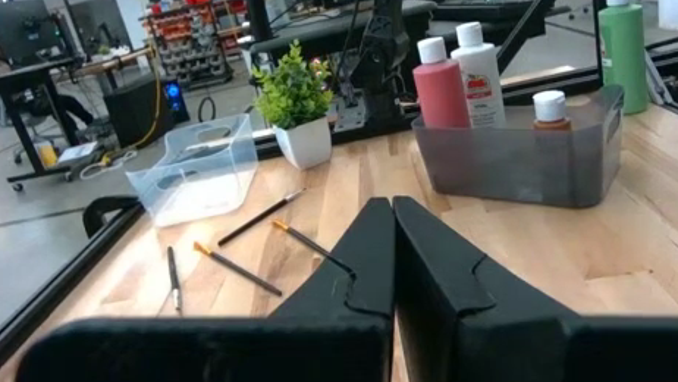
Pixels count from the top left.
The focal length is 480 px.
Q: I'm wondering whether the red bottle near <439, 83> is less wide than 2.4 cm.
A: No.
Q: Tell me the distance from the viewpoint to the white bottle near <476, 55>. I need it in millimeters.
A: 529 mm.
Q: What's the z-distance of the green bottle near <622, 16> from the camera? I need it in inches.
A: 22.9 in.
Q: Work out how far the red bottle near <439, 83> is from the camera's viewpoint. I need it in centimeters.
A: 50.2 cm.
